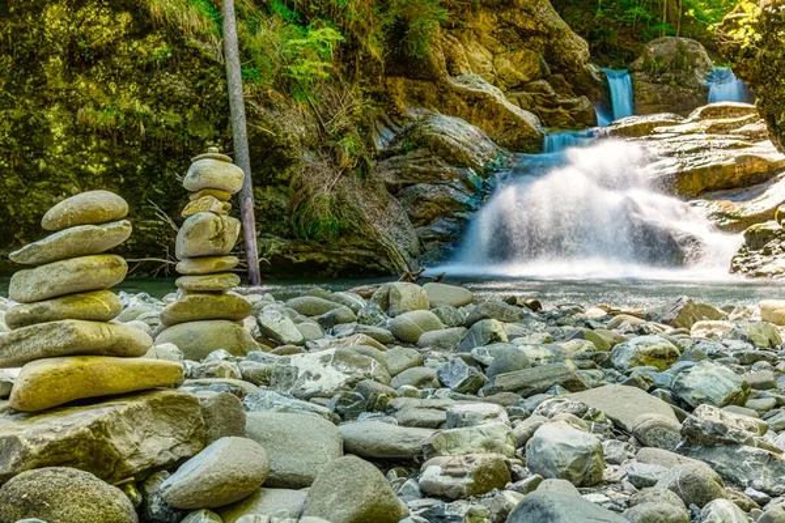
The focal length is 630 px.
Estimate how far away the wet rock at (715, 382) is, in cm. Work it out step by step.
Endpoints: (671, 389), (749, 387)
Actual size ≈ 40.4 cm
Size in pixels = √((749 - 671)² + (389 - 387)²) = 78 px
Distance = focal length × actual size / size in pixels = 630 × 40.4 / 78 = 326.3 cm
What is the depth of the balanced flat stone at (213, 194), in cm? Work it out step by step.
Endpoints: (191, 194), (232, 195)
Actual size ≈ 31.0 cm
Size in pixels = √((232 - 191)² + (195 - 194)²) = 41 px
Distance = focal length × actual size / size in pixels = 630 × 31.0 / 41 = 476.3 cm
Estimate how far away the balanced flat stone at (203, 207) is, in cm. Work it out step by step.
Endpoints: (182, 210), (225, 205)
Actual size ≈ 31.6 cm
Size in pixels = √((225 - 182)² + (210 - 205)²) = 43 px
Distance = focal length × actual size / size in pixels = 630 × 31.6 / 43 = 463.0 cm
